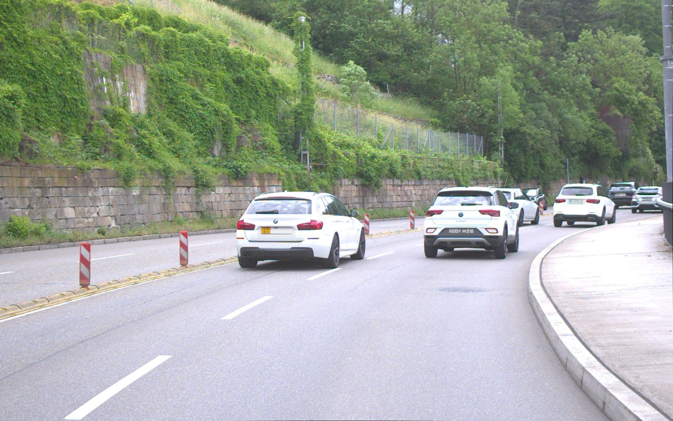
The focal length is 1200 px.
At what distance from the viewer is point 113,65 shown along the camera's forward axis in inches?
1550

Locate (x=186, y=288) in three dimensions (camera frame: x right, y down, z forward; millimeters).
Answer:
(-2202, 1222, 17890)

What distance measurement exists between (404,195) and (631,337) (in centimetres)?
4980

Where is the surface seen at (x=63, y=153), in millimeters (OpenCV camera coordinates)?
(-7294, -1420, 32421)

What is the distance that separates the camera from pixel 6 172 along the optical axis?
97.3 ft

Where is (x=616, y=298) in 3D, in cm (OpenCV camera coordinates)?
(343, 111, 1461)

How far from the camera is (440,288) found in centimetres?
1858

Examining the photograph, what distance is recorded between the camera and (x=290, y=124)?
5424 centimetres

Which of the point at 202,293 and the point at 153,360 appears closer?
the point at 153,360

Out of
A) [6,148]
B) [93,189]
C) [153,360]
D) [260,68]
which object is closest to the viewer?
[153,360]

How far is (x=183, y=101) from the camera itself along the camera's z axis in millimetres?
43971

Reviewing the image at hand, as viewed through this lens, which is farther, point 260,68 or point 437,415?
point 260,68

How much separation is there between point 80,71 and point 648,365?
2941 centimetres

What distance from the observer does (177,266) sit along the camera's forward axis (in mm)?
23312

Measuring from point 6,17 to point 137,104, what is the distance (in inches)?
278

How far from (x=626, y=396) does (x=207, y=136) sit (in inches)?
1454

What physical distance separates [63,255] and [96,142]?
37.9ft

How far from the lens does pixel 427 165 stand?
64803 mm

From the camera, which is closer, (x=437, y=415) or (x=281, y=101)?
(x=437, y=415)

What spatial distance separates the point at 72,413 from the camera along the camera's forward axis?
8.11 metres

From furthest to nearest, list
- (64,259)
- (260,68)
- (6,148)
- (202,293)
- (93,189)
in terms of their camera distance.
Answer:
1. (260,68)
2. (93,189)
3. (6,148)
4. (64,259)
5. (202,293)

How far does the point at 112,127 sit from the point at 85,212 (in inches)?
191

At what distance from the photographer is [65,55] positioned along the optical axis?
36036 mm
